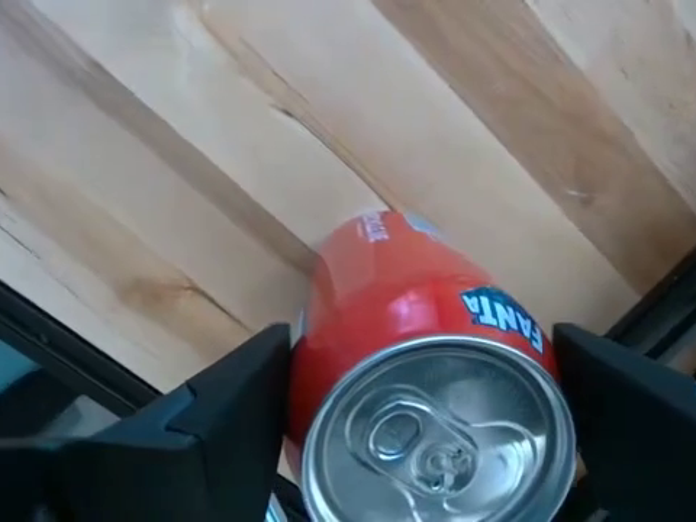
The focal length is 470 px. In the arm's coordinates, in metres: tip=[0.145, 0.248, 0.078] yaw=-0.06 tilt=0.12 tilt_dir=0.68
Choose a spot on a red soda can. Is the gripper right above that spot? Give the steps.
Red soda can: at (424, 383)
Going straight down, the gripper lands at: (435, 345)
Offset right in the picture ≈ -0.006 m
Offset up in the picture ≈ 0.005 m, after correcting for the viewing angle (in raw pixels, the point is below the landing spot)
Picture right, in the arm's axes = (cos(yaw), sin(yaw)) = (cos(-0.06), sin(-0.06)) = (0.998, -0.060)
Picture up, in the arm's axes = (-sin(yaw), cos(yaw)) = (0.060, 0.998)
Move = offset right × picture right + offset up × picture up = -0.006 × (0.998, -0.060) + 0.005 × (0.060, 0.998) = (-0.006, 0.005) m
New position = tip + move = (0.145, 0.248) + (-0.006, 0.005) = (0.139, 0.253) m
Distance to move = √((-0.006)² + 0.005²) = 0.008 m
Lined up (within 0.02 m)? 0.008 < 0.02, so yes
